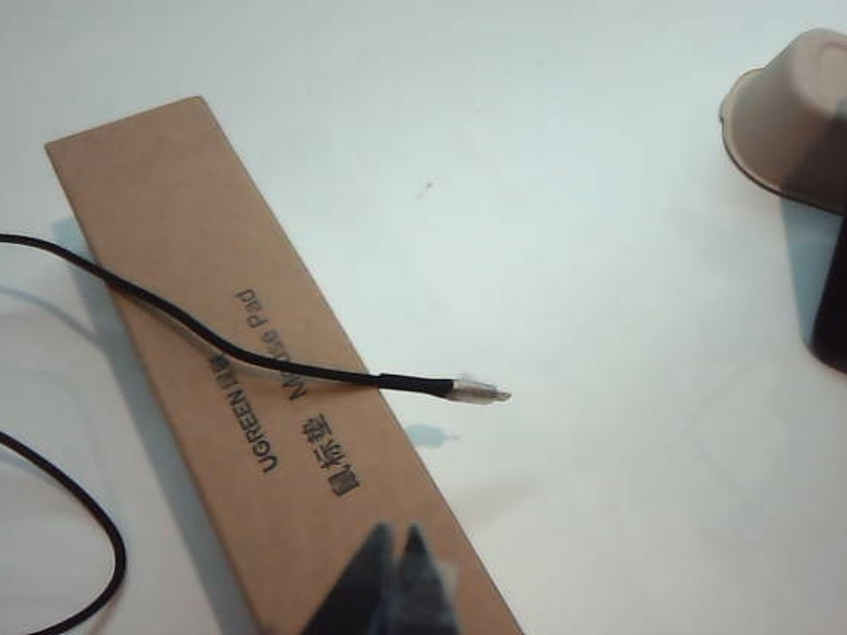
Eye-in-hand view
### Relative to where the hand is now, is the brown cardboard box near 298,462 left or right?
left

### Along the approach direction, how far must the gripper still advance to reach the brown cardboard box near 298,462?
about 0.10 metres

